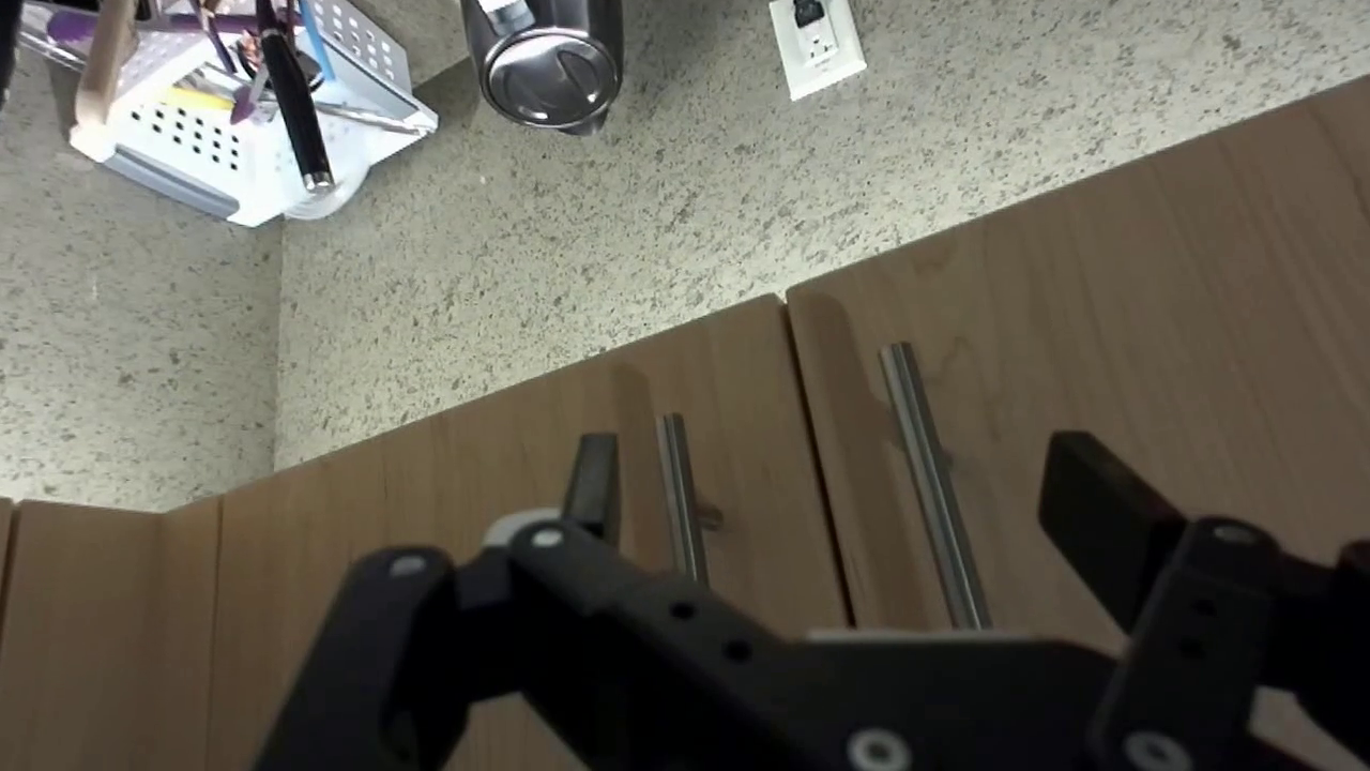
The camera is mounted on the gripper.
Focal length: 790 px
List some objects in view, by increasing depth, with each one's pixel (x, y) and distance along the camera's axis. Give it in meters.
- wooden cabinet: [1200, 307]; 0.259 m
- wooden cabinet: [290, 537]; 0.433 m
- wooden cabinet: [105, 640]; 0.442 m
- stainless steel kettle: [558, 64]; 0.656 m
- white electrical outlet: [819, 55]; 0.705 m
- white plastic basket: [246, 174]; 0.948 m

